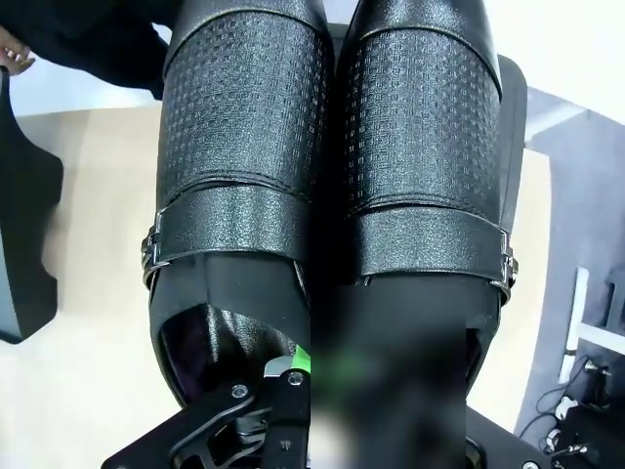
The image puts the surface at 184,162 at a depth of 12 centimetres.
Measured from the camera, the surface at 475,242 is 10 centimetres away.
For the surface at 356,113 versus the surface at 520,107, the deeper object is the surface at 520,107.
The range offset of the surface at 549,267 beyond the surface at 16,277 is 93 centimetres.
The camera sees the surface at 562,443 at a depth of 102 centimetres.
